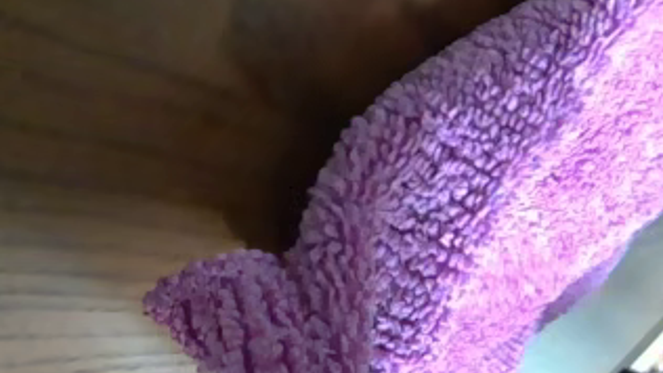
Point (181, 158) has a depth from the camera of 0.087 m.
The nearer to the camera, of point (15, 235) and point (372, 160), is point (15, 235).
The additional distance from the camera to point (431, 82), beyond point (309, 306), is 0.020 m.
Point (405, 200) sits 0.109 m from the camera.
